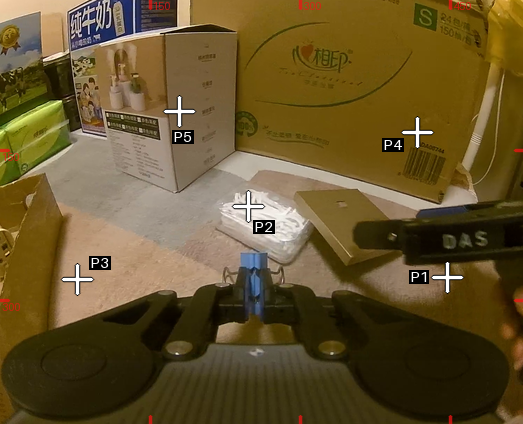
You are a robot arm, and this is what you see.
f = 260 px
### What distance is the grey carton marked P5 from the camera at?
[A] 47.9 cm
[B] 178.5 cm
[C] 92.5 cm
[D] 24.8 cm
D

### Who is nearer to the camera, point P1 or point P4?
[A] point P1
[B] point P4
A

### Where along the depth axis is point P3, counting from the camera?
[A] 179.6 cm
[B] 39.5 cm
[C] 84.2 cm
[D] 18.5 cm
D

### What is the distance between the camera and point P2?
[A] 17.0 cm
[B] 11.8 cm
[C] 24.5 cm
C

